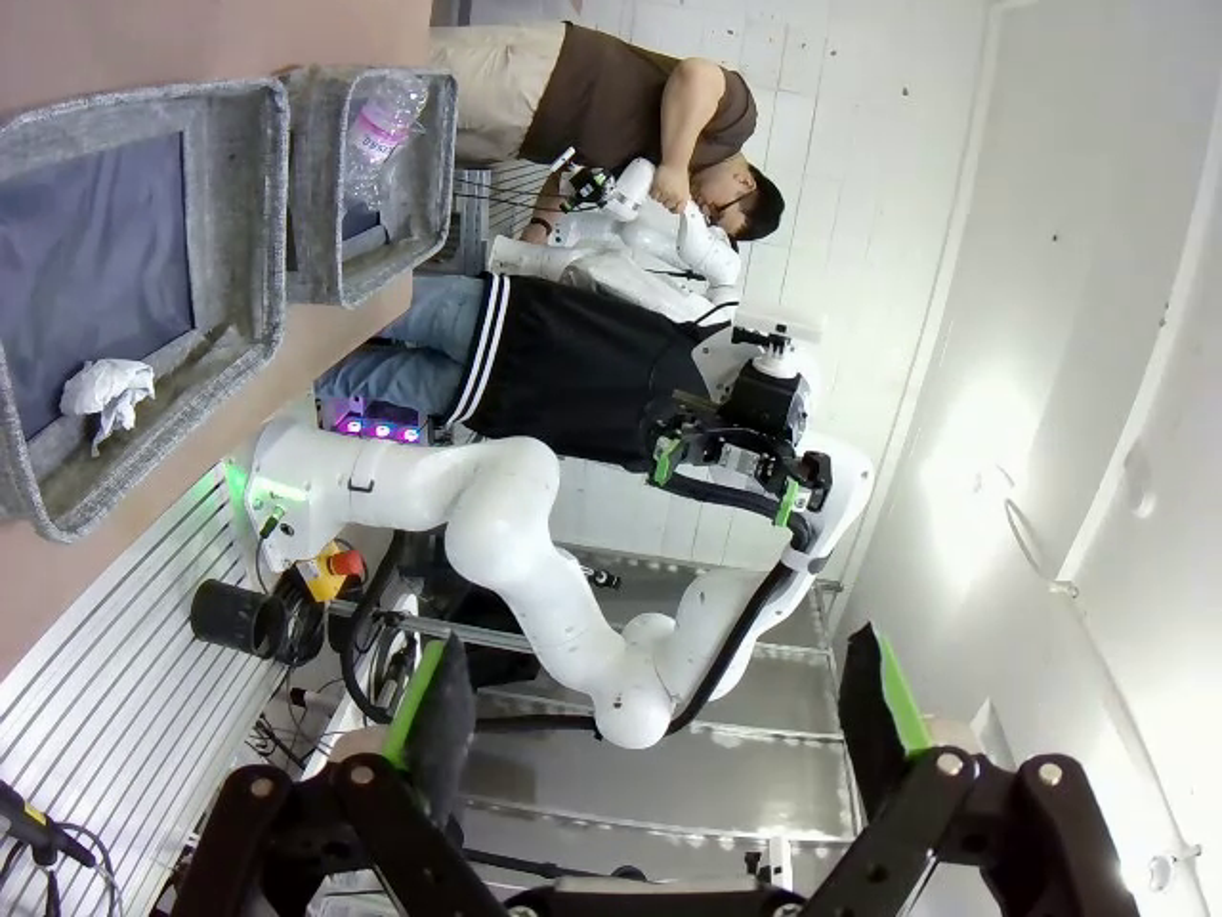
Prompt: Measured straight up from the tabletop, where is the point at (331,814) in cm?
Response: 33.0 cm

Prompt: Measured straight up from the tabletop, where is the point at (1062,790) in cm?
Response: 43.9 cm

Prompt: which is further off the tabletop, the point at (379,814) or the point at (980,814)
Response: the point at (980,814)

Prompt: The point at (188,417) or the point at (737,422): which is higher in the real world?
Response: the point at (737,422)

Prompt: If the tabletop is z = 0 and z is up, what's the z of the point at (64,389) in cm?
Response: 0.0 cm

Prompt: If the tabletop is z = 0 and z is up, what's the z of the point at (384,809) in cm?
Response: 33.9 cm

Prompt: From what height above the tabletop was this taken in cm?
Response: 36.7 cm

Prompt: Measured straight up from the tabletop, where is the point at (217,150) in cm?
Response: 1.7 cm

